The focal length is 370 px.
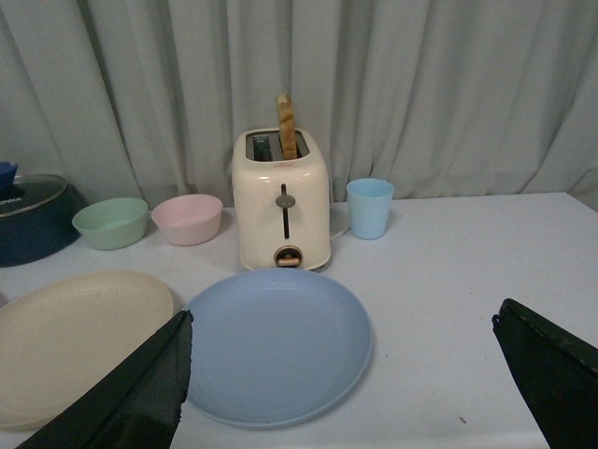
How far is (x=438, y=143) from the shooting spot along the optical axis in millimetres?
684

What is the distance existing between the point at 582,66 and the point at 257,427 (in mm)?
730

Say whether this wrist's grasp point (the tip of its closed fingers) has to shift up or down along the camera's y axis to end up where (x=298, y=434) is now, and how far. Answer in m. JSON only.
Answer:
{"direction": "down", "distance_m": 0.168}

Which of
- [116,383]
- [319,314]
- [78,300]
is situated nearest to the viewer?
[116,383]

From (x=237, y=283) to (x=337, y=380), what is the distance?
189 mm

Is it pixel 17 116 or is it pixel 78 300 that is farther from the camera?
pixel 17 116

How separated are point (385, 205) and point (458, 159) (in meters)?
0.213

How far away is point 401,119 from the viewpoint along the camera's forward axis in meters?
0.635

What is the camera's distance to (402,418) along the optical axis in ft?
1.163

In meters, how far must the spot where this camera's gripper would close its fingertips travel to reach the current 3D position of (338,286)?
0.388

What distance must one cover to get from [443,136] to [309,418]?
21.13 inches

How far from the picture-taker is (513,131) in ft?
2.197

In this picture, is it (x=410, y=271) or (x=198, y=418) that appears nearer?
(x=198, y=418)

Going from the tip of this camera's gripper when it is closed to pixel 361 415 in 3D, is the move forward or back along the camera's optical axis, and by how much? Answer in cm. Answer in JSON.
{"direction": "forward", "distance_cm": 25.6}

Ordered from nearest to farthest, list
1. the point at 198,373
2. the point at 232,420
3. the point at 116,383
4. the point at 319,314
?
the point at 116,383 → the point at 232,420 → the point at 198,373 → the point at 319,314

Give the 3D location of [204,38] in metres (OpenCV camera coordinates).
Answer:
(-0.143, -0.286, 0.556)

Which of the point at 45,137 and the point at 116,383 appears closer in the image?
the point at 116,383

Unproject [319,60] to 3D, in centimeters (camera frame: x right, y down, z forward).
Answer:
(3.0, -25.8, 56.7)

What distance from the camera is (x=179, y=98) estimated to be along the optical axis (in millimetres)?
622

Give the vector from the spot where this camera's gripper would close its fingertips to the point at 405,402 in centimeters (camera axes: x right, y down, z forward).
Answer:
(9.8, 15.0, 26.7)

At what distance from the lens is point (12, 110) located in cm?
61.3

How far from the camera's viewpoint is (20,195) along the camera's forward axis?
0.604 metres

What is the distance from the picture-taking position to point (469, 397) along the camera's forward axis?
1.219 feet

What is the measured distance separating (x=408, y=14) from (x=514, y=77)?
216 mm

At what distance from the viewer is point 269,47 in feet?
1.884

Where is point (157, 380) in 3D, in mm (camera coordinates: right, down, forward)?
(-32, 34, 83)

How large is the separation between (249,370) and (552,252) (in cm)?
50.8
